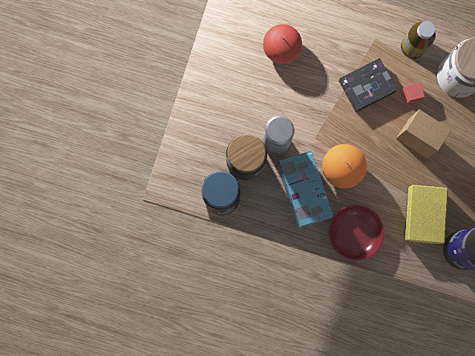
What is the depth value of the bottle at (418, 39)? Tell me briefly.

Roughly 1.50 metres.

Distance of the box at (424, 134) from the lens? Tell me briefly.

Roughly 1.48 metres from the viewpoint.

Please tell me the depth of the jar at (221, 193) as seen from the camera. Tell me briefly.

About 1.41 metres from the camera.

Where along the depth axis is pixel (171, 187), counting from the camera? Tell me briefly.

1.57 metres or so.

what depth is the can at (278, 135) at
Tell me briefly.

1.44 metres from the camera.

Can you measure the box at (424, 134) to the can at (278, 135)? Tell me briefly.

Somewhere around 0.27 metres.

Along the viewing direction, how far away is pixel (342, 179)? Tell me briefly.

Depth: 1.50 metres.

